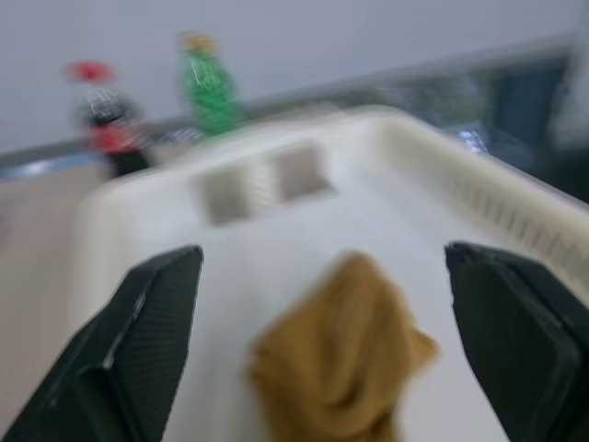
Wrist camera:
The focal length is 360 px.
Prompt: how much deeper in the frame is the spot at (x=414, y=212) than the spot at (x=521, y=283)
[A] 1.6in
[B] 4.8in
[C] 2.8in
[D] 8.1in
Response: D

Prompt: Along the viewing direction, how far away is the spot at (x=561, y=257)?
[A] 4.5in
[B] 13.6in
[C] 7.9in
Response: C

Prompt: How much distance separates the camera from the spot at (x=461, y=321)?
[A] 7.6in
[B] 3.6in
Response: B

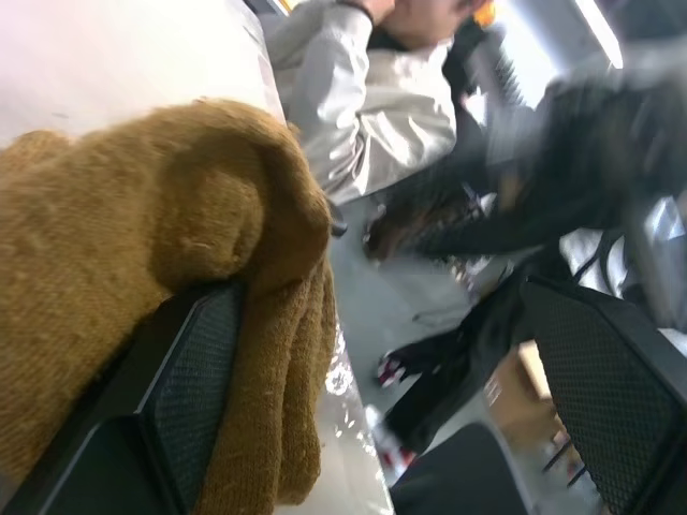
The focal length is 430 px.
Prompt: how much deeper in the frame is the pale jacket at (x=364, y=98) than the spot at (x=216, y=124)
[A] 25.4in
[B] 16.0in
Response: A

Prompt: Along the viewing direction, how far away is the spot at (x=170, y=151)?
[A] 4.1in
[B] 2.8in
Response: B

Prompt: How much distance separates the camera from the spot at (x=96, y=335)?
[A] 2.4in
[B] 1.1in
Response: A

